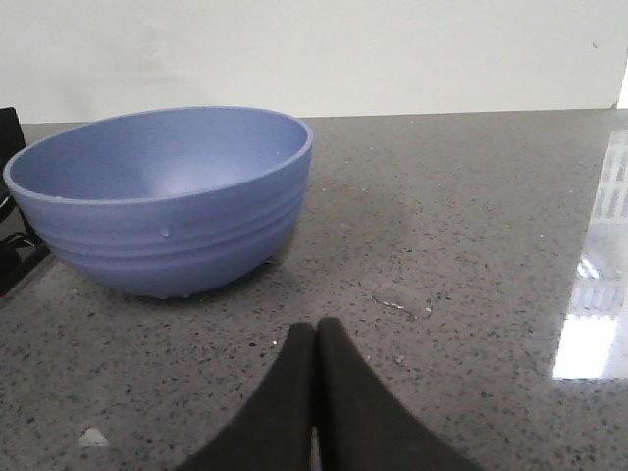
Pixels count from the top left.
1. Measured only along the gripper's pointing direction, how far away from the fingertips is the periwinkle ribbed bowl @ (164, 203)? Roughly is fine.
about 8 centimeters
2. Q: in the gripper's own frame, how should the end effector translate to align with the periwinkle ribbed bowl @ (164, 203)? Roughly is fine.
left by 6 centimeters, up by 1 centimeter
